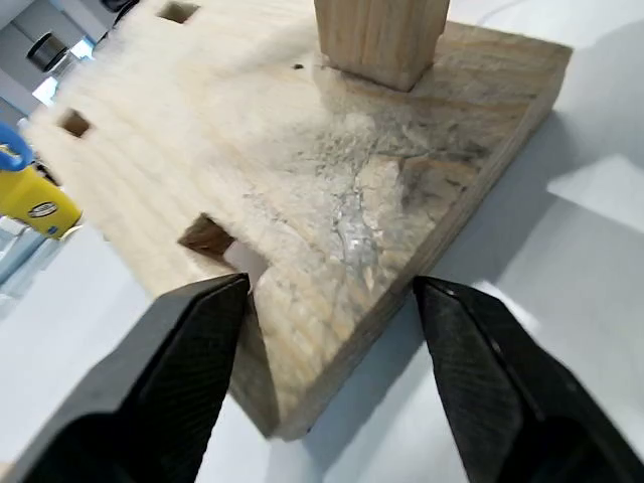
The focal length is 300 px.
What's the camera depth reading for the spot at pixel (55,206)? Approx. 433 millimetres
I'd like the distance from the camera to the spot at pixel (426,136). Approx. 97 millimetres
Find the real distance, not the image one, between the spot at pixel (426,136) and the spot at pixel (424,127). Approx. 4 millimetres
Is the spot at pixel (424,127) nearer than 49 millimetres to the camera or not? No
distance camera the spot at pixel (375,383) Approx. 100 millimetres
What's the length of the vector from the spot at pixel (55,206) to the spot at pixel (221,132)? Approx. 464 millimetres
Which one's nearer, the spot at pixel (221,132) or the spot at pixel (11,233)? The spot at pixel (221,132)
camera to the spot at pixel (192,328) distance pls Approx. 65 millimetres
